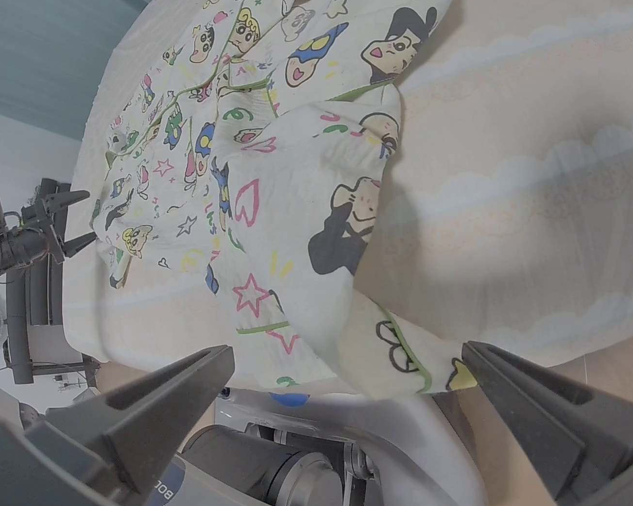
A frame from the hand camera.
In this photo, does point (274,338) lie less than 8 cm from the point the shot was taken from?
Nope
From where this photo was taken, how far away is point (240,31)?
Roughly 19.9 cm from the viewpoint.
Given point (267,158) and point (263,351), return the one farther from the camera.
Farther: point (263,351)
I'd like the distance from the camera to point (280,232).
I'd estimate 10.2 cm.
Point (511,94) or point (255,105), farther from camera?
The farther one is point (255,105).
